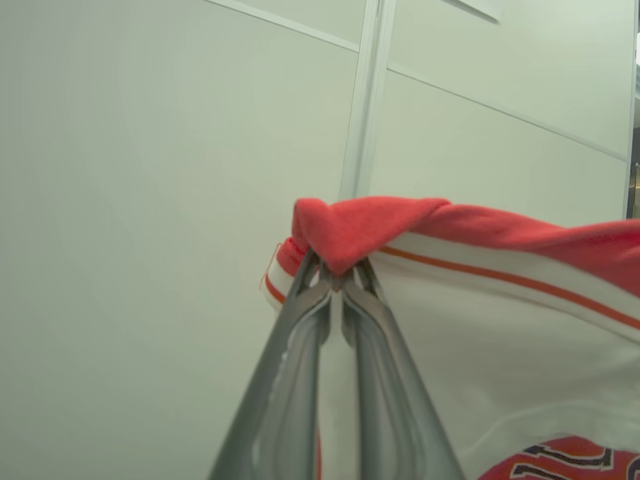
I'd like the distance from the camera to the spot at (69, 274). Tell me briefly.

The estimated depth of the spot at (69, 274) from the camera is 53.1 centimeters.

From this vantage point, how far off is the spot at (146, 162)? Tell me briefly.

The depth of the spot at (146, 162) is 56.4 centimeters.

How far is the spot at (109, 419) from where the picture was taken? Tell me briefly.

Relative to the camera, the spot at (109, 419) sits at a depth of 55.5 centimeters.

